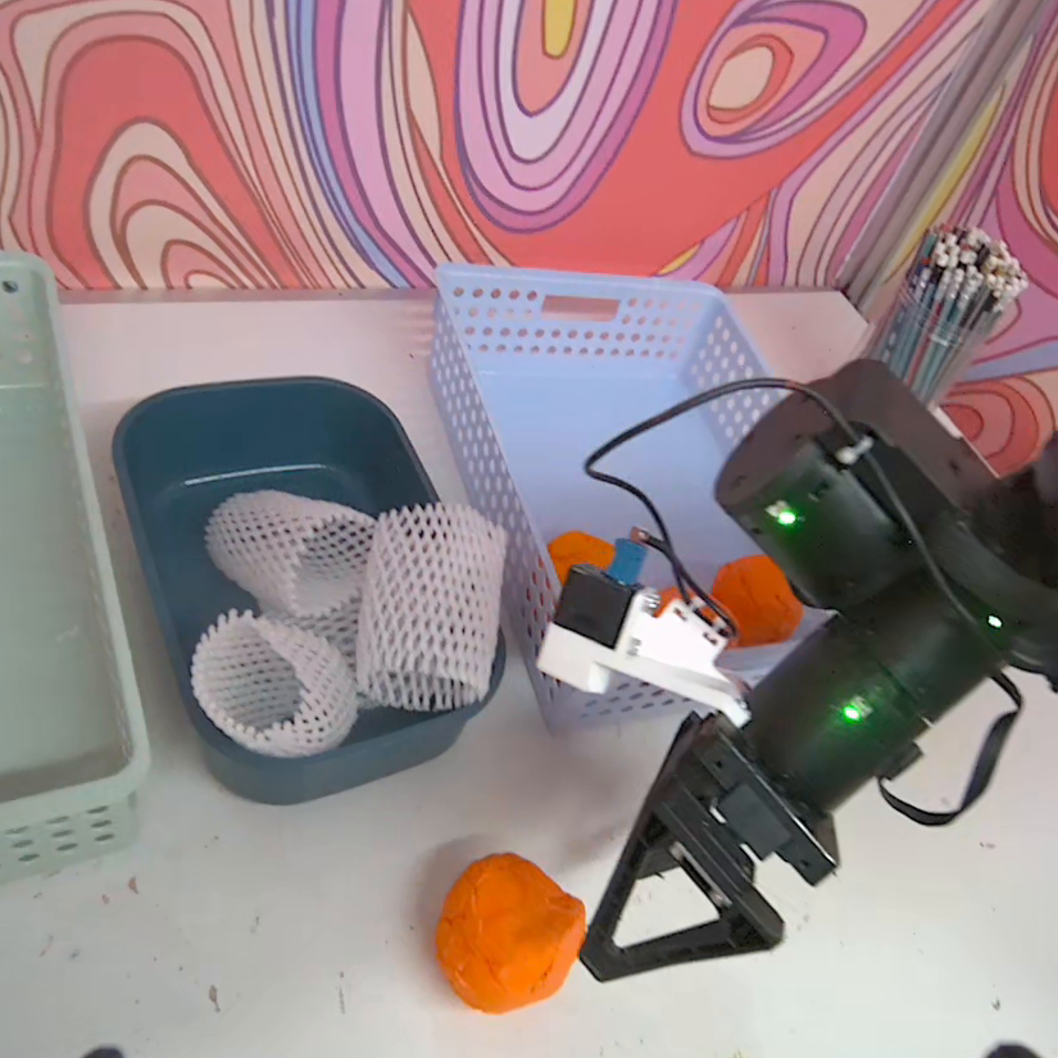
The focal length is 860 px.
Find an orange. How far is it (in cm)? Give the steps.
Location: (511, 922)
Edges: (447, 901), (568, 974)
Apparent span = sqrt((568 - 447)**2 + (974 - 901)**2) = 141 px
Actual span ~ 6.4 cm
Depth = focal length * actual span / apparent span = 860 * 6.4 / 141 = 39.0 cm
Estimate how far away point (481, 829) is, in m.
0.468
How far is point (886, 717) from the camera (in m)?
0.320
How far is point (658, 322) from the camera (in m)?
0.715
